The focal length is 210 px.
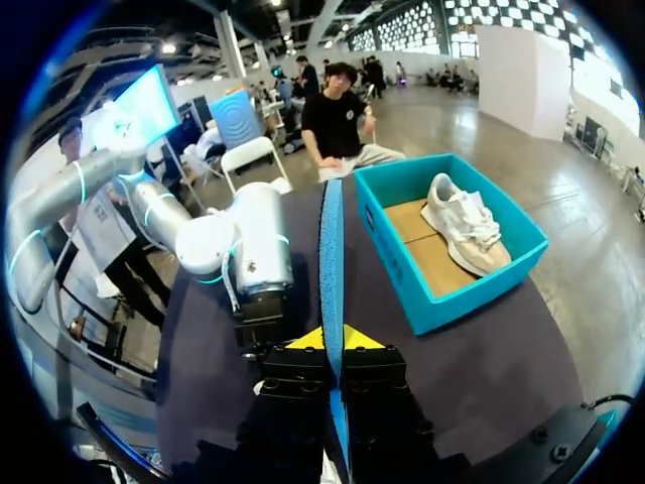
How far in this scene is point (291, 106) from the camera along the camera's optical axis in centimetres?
271.5

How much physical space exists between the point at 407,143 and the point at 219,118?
2730 millimetres

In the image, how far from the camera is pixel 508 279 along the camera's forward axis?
283mm

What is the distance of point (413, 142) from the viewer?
2700mm

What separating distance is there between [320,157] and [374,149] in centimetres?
38.6

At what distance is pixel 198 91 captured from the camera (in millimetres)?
3288

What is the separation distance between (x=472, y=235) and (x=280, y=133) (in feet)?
15.368

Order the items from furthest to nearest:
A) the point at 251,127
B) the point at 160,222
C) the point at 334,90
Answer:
the point at 251,127 → the point at 334,90 → the point at 160,222

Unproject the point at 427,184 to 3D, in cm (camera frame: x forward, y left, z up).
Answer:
(55.0, -26.1, 18.3)

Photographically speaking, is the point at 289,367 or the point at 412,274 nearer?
the point at 289,367

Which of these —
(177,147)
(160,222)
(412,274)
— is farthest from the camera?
(177,147)

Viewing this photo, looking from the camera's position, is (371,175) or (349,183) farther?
(349,183)

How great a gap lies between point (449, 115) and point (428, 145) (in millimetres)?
2148

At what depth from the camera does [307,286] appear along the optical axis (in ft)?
1.519

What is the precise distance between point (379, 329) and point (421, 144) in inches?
119.29

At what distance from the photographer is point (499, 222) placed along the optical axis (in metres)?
0.384

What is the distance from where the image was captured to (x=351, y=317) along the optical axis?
0.398 metres

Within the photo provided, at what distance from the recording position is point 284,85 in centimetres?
234.9

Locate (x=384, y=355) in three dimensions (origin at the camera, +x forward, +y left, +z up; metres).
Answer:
(0.081, -0.020, -0.046)

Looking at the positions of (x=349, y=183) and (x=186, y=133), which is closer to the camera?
(x=349, y=183)

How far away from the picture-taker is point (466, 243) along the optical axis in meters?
0.388

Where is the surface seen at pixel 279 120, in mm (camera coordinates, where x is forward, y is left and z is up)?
(4173, 1328, 2968)

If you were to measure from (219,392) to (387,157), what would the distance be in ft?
4.932
